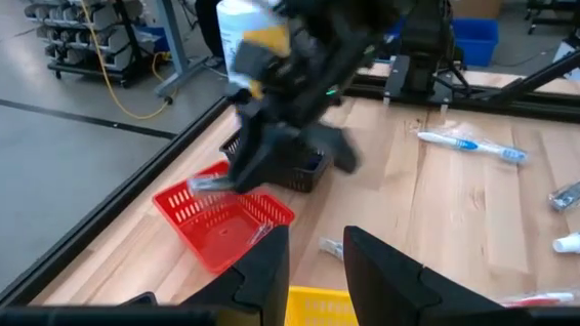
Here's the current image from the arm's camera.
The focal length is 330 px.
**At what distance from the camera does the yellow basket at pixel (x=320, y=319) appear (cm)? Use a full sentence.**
The distance from the camera to the yellow basket at pixel (x=320, y=319) is 31.4cm.

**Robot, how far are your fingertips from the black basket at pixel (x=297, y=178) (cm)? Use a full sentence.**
From the end effector fingertips to the black basket at pixel (x=297, y=178) it is 35.6cm.

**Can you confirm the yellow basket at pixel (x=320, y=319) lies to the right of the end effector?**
yes

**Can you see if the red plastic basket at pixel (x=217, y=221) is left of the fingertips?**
yes

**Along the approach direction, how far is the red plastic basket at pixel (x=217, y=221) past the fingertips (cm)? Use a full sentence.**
For the fingertips to be even with the red plastic basket at pixel (x=217, y=221), the arm must advance 30.6cm.

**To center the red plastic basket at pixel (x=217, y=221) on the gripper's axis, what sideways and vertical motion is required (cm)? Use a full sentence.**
To center the red plastic basket at pixel (x=217, y=221) on the tool axis, the gripper moves 10.5cm left and 14.2cm down.

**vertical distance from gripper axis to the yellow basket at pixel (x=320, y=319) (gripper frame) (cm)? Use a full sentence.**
To line the gripper up with the yellow basket at pixel (x=320, y=319) in its own frame, it must move 17.1cm down.

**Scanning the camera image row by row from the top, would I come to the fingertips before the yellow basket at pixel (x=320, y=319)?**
Yes.

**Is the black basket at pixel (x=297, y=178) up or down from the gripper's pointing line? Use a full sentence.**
In the gripper's own frame, the vertical direction toward the black basket at pixel (x=297, y=178) is down.

